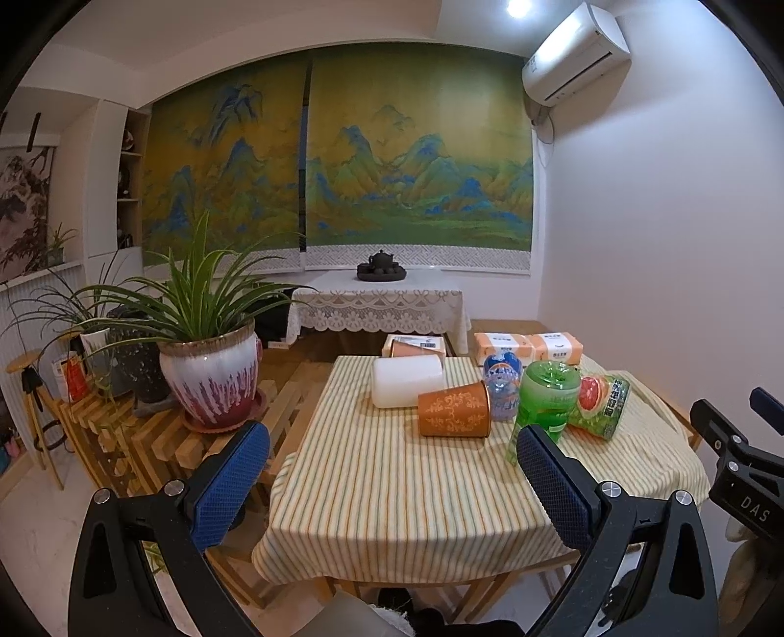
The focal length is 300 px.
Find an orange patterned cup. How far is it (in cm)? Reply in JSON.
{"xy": [453, 409], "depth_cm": 34.5}
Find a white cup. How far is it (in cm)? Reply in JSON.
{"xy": [407, 380], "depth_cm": 40.5}
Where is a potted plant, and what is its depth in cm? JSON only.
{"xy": [211, 378], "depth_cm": 33.7}
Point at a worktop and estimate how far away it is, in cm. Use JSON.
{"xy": [392, 490], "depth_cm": 28.5}
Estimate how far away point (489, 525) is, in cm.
23.5
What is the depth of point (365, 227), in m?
1.810
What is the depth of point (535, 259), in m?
1.856
